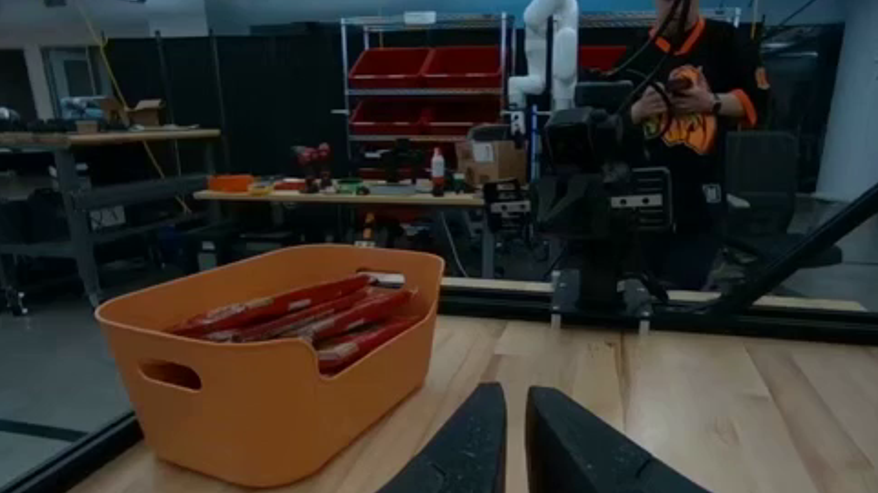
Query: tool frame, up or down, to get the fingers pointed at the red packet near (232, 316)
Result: down
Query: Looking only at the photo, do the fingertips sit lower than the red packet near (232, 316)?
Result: yes
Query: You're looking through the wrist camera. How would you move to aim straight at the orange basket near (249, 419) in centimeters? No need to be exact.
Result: left 16 centimeters, down 15 centimeters
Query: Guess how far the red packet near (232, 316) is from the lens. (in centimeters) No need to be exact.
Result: around 47 centimeters
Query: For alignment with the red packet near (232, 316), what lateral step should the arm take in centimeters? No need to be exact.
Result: left 20 centimeters
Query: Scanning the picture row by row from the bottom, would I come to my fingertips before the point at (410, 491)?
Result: no
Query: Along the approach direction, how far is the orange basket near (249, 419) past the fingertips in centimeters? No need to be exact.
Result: around 25 centimeters
